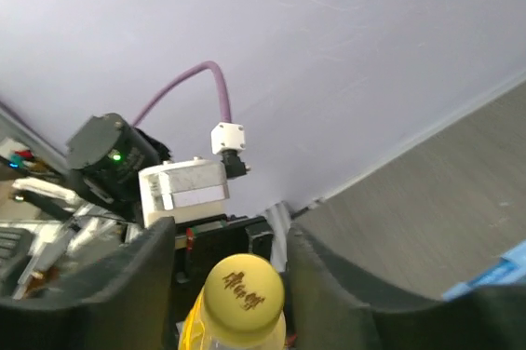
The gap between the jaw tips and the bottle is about 4.2 centimeters.
